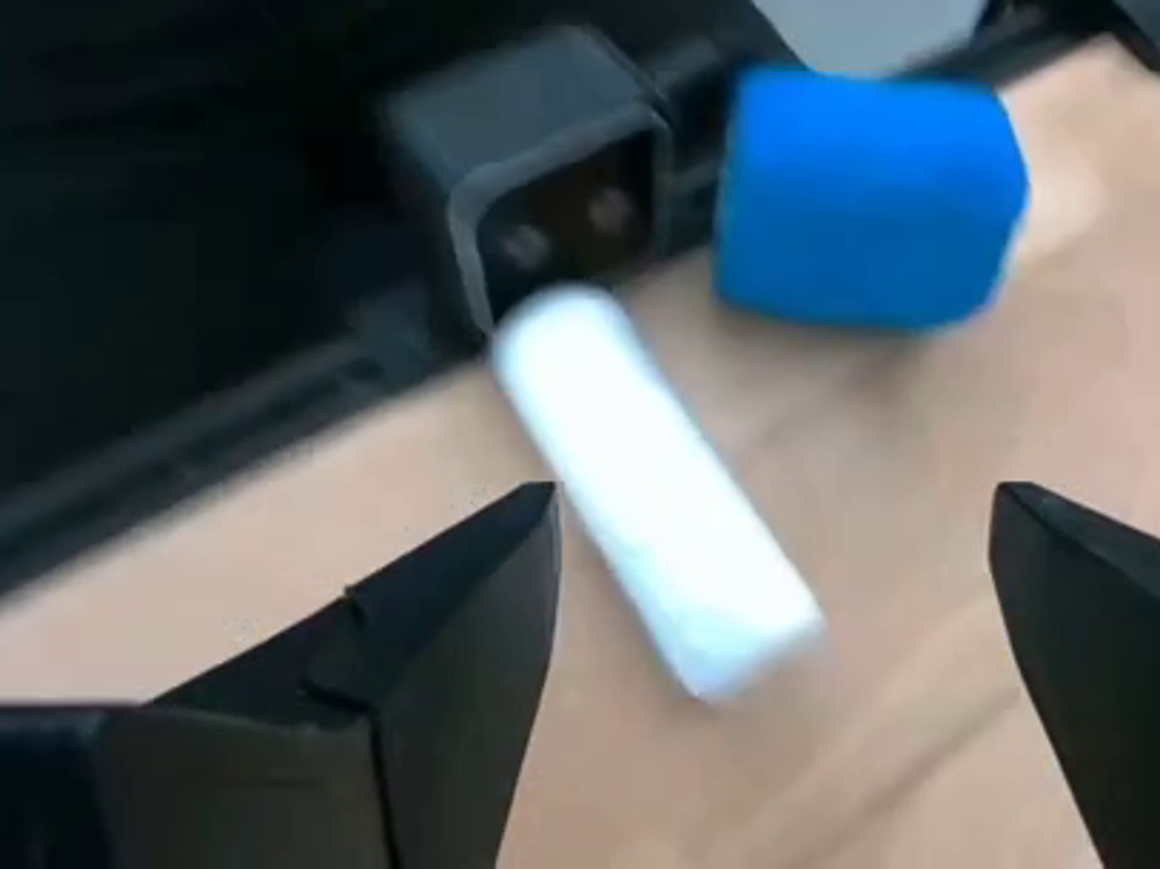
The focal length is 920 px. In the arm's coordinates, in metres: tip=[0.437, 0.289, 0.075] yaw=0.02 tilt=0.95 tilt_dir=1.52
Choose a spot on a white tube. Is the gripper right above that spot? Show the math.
White tube: pixel (713, 585)
Where the gripper would land: (727, 622)
Offset right in the image ≈ -0.002 m
Offset up in the image ≈ 0.005 m
Image right, in the arm's axes = (cos(yaw), sin(yaw)) = (cos(0.02), sin(0.02)) = (1.000, 0.020)
Image up, in the arm's axes = (-sin(yaw), cos(yaw)) = (-0.020, 1.000)
Move = offset right × image right + offset up × image up = -0.002 × (1.000, 0.020) + 0.005 × (-0.020, 1.000) = (-0.002, 0.005) m
New position = tip + move = (0.437, 0.289) + (-0.002, 0.005) = (0.435, 0.294) m
Length of the move = √((-0.002)² + 0.005²) = 0.005 m
Lined up (within 0.02 m)? 0.005 < 0.02, so yes
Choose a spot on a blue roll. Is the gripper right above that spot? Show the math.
Blue roll: pixel (870, 203)
Where the gripper would land: (727, 622)
Offset right in the image ≈ 0.028 m
Offset up in the image ≈ 0.076 m
Image right, in the arm's axes = (cos(yaw), sin(yaw)) = (cos(0.02), sin(0.02)) = (1.000, 0.020)
Image up, in the arm's axes = (-sin(yaw), cos(yaw)) = (-0.020, 1.000)
Move = offset right × image right + offset up × image up = 0.028 × (1.000, 0.020) + 0.076 × (-0.020, 1.000) = (0.026, 0.077) m
New position = tip + move = (0.437, 0.289) + (0.026, 0.077) = (0.463, 0.366) m
Length of the move = √(0.026² + 0.077²) = 0.081 m
Lined up (within 0.02 m)? 0.081 ≥ 0.02, so no
